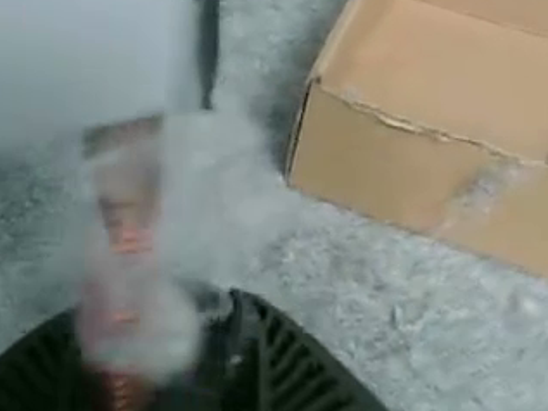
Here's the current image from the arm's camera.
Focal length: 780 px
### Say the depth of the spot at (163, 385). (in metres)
around 0.113 m

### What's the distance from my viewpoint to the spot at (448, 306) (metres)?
around 0.258 m

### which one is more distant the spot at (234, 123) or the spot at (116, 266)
the spot at (234, 123)

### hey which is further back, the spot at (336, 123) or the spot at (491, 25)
the spot at (491, 25)

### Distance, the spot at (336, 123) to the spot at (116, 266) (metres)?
around 0.154 m

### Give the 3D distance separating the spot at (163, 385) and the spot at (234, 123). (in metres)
around 0.198 m

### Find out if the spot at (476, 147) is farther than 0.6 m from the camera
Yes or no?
no

